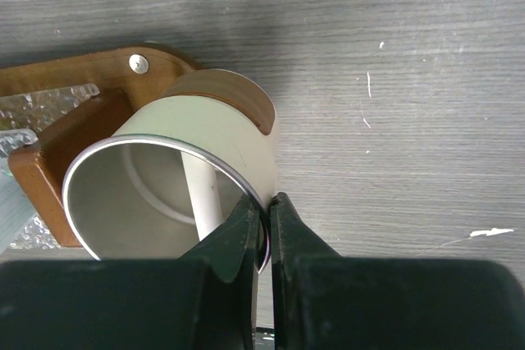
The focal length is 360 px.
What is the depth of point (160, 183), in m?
0.175
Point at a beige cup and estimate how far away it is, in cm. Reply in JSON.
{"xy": [159, 180], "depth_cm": 17.4}
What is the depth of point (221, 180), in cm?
14.4
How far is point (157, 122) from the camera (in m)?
0.123
